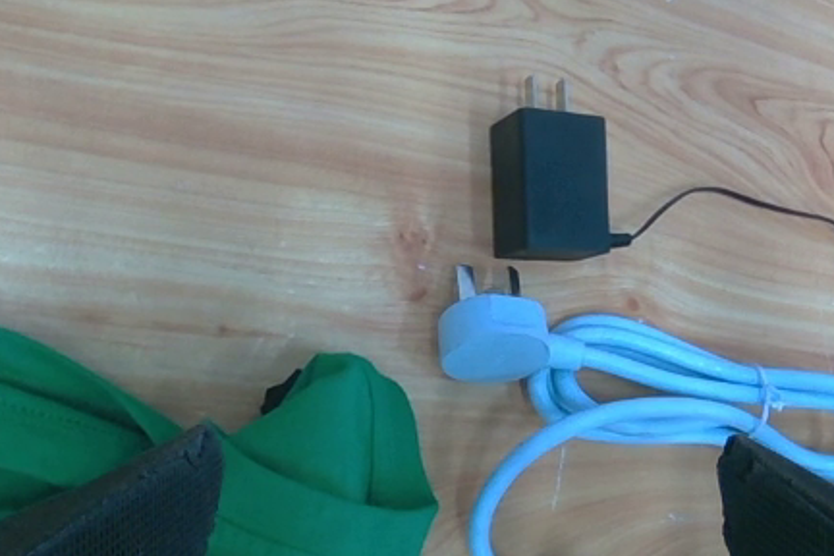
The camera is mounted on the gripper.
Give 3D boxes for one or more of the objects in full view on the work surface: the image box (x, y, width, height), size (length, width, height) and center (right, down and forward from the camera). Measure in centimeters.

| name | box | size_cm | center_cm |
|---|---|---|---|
| black power adapter | [490, 77, 122, 184] | [5.9, 3.6, 2.5] | [4.3, -3.5, 29.5] |

